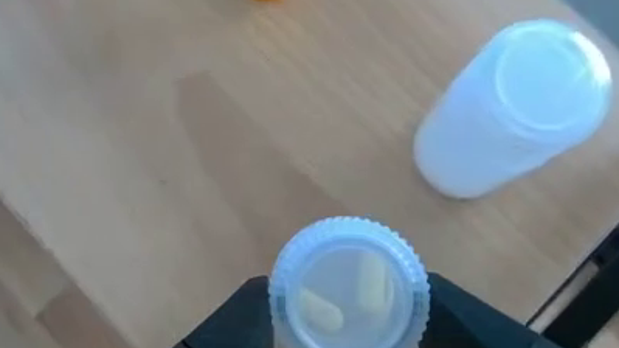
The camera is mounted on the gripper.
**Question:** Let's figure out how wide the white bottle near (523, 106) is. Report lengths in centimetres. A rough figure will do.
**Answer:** 3 cm.

